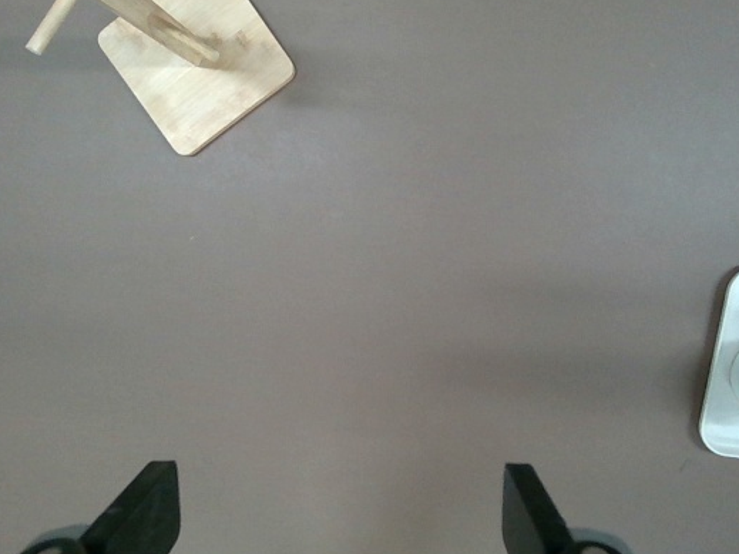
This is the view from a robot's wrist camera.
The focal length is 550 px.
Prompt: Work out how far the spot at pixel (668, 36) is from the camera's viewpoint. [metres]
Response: Around 0.575 metres

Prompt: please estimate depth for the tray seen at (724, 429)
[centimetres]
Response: Around 61.7 centimetres

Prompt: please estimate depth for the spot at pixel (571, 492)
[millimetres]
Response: Around 643 millimetres

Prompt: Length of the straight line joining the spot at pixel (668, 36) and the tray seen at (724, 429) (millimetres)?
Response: Around 438 millimetres

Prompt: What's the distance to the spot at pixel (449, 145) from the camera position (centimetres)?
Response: Around 60.3 centimetres

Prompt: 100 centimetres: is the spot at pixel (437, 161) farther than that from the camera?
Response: No

